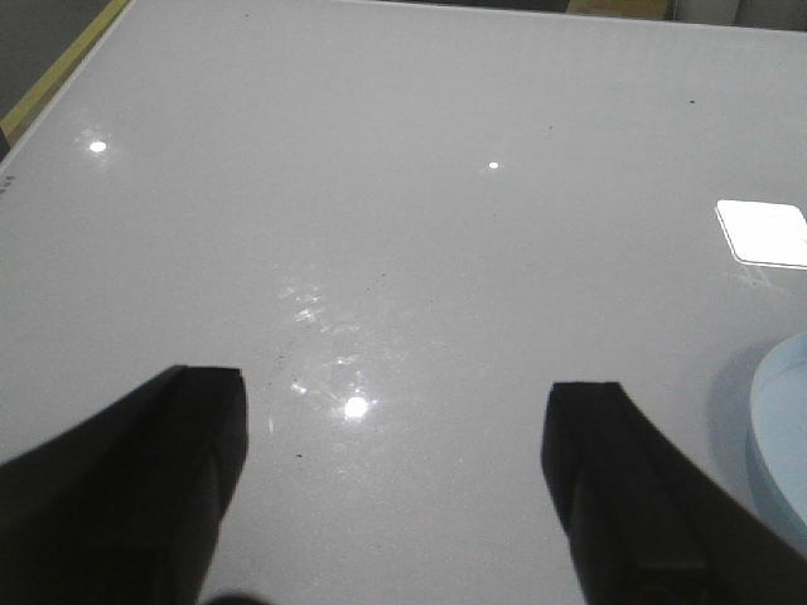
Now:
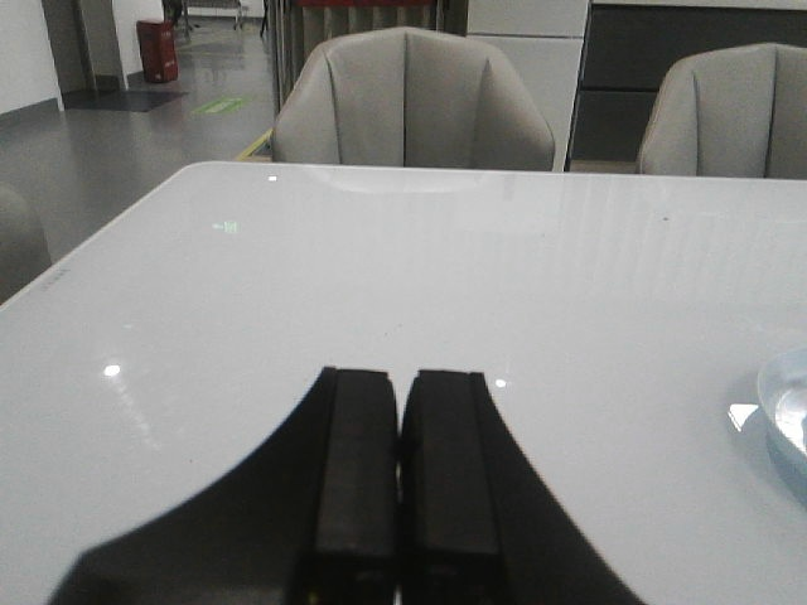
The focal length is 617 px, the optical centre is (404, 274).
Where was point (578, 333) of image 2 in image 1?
[575, 289]
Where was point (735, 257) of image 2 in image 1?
[760, 172]
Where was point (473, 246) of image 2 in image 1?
[471, 148]
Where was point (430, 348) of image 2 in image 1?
[417, 310]
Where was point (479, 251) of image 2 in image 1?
[478, 156]
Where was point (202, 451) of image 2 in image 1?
hidden
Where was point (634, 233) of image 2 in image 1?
[654, 129]
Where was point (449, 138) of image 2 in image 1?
out of view
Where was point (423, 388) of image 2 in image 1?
on the gripper
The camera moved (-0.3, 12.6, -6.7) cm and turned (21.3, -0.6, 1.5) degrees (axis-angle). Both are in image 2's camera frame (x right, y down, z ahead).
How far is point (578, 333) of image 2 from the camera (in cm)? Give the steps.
Same point in image 1: (575, 289)
Lens distortion: small
With the camera's turn undone = (575, 289) rotated by (-21.3, 0.6, -1.5) degrees = (600, 527)
Shift in y = 527 - 333 = 194 px
Pixels from centre = 527 - 274 = 253 px
Depth = (focal length * move down - pixels from centre * move ahead) / shift = (617 * 12.6 - 253 * (-6.7)) / 194 = (7774.2 - (-1695.1)) / 194 = 9469.3 / 194 = 48.8 cm
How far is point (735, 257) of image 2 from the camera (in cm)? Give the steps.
Same point in image 1: (760, 172)
Lens distortion: small
With the camera's turn undone = (760, 172) rotated by (-21.3, 0.6, -1.5) degrees = (771, 395)
Shift in y = 395 - 257 = 138 px
Pixels from centre = 395 - 274 = 121 px
Depth = (focal length * move down - pixels from centre * move ahead) / shift = (617 * 12.6 - 121 * (-6.7)) / 138 = (7774.2 - (-810.7)) / 138 = 8584.9 / 138 = 62.2 cm
